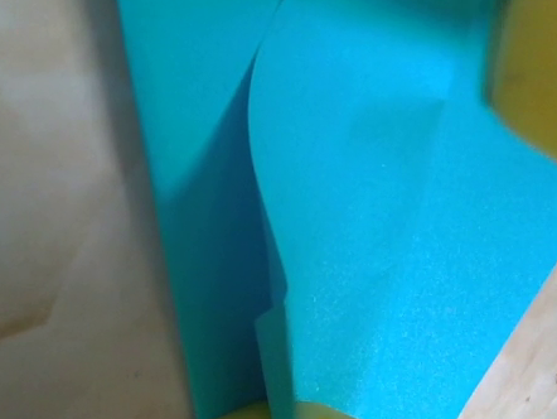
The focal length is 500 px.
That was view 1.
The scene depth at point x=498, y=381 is 15 centimeters.
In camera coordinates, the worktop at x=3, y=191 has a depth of 6 centimeters.
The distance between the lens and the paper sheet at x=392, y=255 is 10 centimeters.
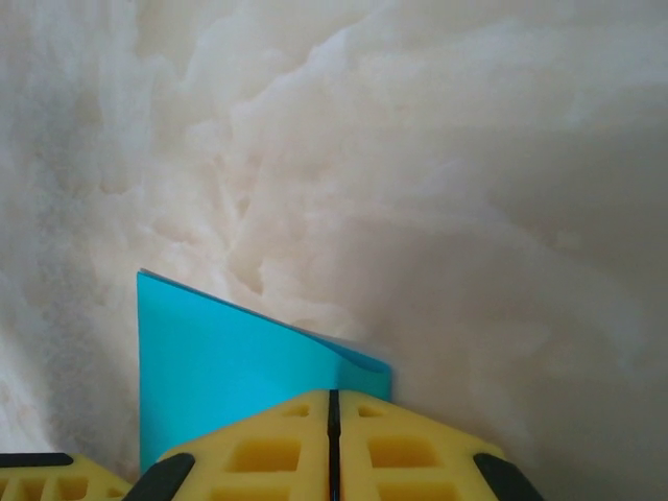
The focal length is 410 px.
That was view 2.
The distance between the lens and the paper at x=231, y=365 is 12 centimeters.
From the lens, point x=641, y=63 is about 6 centimeters away.
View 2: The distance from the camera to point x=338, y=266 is 9 centimeters.
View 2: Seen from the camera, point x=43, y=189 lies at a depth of 18 centimeters.
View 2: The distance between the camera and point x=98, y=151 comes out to 15 centimeters.
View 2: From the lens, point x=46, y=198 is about 18 centimeters away.
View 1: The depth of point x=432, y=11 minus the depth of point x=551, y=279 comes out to -6 centimeters.
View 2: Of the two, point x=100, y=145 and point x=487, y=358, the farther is point x=100, y=145.
